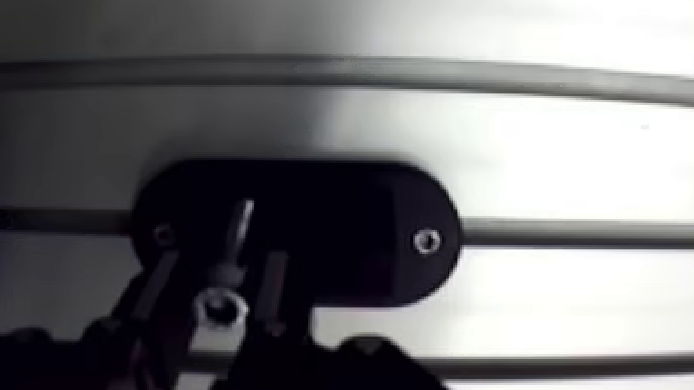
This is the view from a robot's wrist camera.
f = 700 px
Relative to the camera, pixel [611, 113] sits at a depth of 21 centimeters.
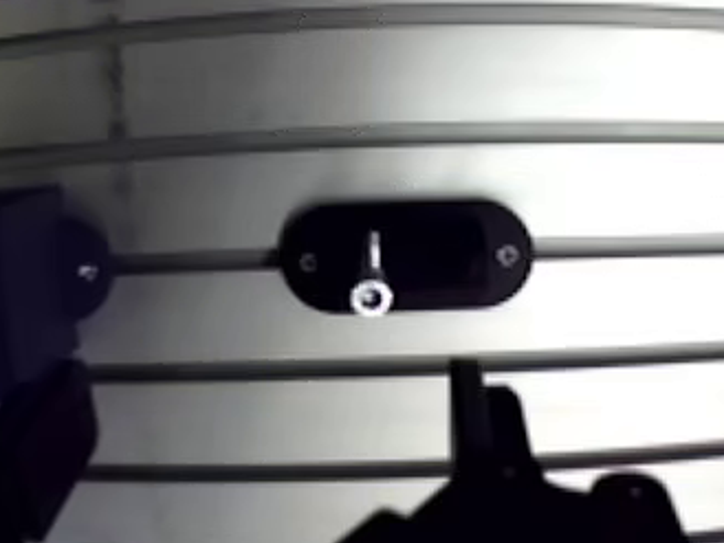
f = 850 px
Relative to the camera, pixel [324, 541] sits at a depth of 39 centimeters.
